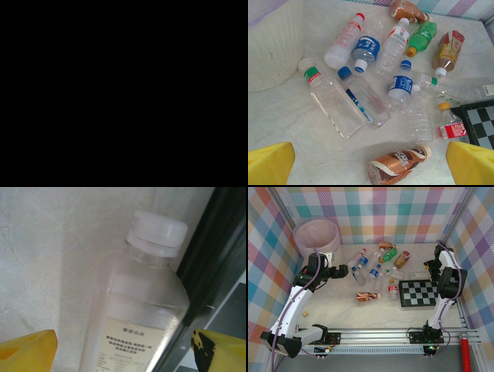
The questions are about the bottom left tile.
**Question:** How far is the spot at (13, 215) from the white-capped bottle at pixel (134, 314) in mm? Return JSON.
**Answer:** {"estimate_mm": 121}

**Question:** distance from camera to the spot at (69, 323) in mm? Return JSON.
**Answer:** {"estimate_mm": 168}

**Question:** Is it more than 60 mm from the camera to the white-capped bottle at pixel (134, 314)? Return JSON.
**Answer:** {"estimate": true}

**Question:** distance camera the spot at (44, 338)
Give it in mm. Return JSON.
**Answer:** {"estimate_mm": 79}

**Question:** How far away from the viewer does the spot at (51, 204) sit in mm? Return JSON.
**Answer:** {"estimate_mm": 112}

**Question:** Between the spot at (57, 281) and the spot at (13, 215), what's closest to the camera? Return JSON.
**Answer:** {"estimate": "spot at (13, 215)"}

